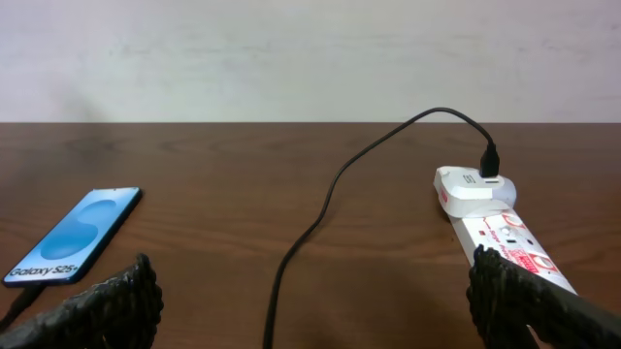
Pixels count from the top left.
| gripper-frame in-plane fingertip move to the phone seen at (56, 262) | left: 10.1 in, down: 5.7 in |
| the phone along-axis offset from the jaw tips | 7.0 in |
